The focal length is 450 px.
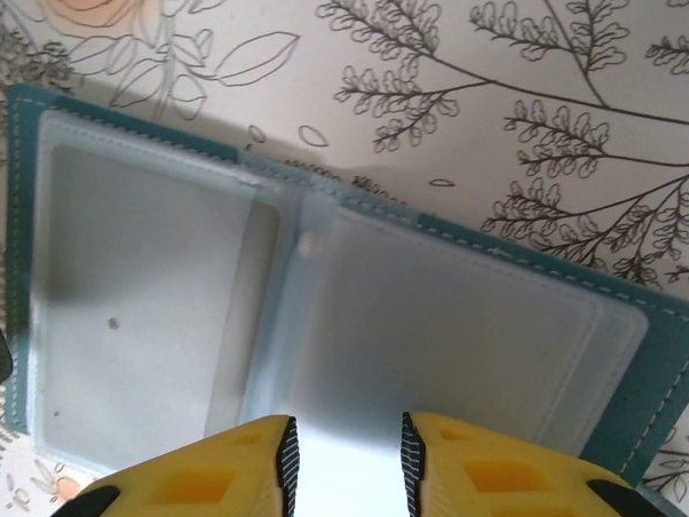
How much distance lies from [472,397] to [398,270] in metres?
0.031

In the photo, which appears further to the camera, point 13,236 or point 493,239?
point 13,236

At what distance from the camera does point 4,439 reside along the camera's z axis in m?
0.154

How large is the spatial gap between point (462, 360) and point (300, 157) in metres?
0.056

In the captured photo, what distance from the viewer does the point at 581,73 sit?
8.1cm

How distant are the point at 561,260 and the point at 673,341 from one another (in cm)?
2.6

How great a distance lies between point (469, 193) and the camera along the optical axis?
0.091 m

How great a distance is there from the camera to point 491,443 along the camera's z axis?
0.073 m

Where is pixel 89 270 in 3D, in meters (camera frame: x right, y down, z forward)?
(-0.063, 0.003, 0.109)

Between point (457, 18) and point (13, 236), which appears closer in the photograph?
point (457, 18)

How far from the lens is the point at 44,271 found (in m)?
0.113

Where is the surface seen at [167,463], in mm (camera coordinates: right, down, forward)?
(-28, 32, 69)

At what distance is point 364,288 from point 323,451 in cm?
4.3

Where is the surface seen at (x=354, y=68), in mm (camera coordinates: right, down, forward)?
(2, -39, 91)

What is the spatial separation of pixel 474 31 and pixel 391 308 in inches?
2.20

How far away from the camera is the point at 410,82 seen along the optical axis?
89mm

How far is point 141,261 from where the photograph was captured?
10.5 centimetres

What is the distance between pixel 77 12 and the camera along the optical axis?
4.11 inches

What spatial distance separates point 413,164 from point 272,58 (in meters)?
0.037

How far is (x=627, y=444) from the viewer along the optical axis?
0.092 m
